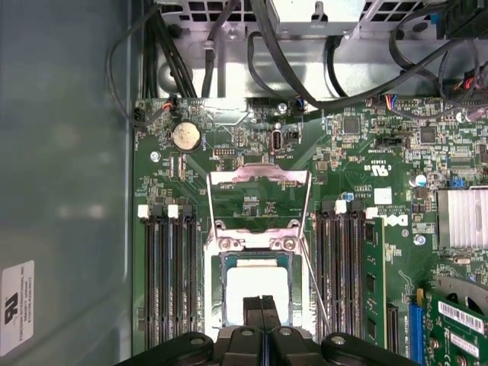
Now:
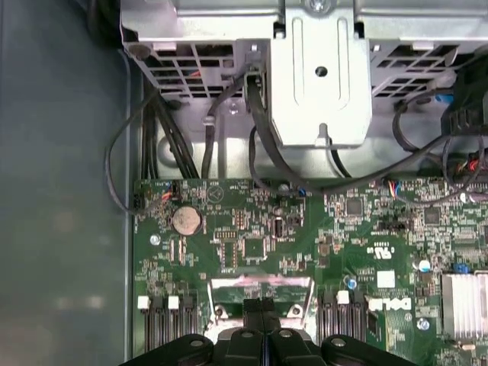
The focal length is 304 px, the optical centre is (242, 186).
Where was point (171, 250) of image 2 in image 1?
[171, 167]
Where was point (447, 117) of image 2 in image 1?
[443, 16]
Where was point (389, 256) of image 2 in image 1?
[386, 174]
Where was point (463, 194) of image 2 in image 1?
[459, 113]
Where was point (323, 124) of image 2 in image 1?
[319, 2]
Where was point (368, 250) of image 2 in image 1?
[365, 167]
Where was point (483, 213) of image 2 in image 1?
[479, 133]
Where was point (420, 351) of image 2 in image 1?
[416, 267]
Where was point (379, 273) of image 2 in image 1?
[376, 190]
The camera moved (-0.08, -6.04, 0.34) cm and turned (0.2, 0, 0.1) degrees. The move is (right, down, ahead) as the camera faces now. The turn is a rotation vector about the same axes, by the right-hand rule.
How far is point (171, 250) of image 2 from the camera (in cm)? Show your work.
Same point in image 1: (171, 167)
Lens distortion: small
Without the rotation = (171, 167) rotated by (-0.2, 0, -0.1) degrees = (171, 168)
Shift in y = 168 − 250 = -82 px
Pixels from centre = 168 − 186 = -18 px
Depth = (focal length × move down − pixels from centre × move ahead) / shift = (304 × (-6.04) − (-18) × 0.34) / (-82) = (-1836.16 − (-6.12)) / (-82) = -1830.04 / (-82) = 22.3 cm
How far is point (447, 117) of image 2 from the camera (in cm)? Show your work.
Same point in image 1: (443, 16)
Lens distortion: small
Without the rotation = (443, 16) rotated by (-0.2, 0, -0.1) degrees = (442, 17)
Shift in y = 17 − 117 = -100 px
Pixels from centre = 17 − 186 = -169 px
Depth = (focal length × move down − pixels from centre × move ahead) / shift = (304 × (-6.04) − (-169) × 0.34) / (-100) = (-1836.16 − (-57.46)) / (-100) = -1778.7 / (-100) = 17.8 cm
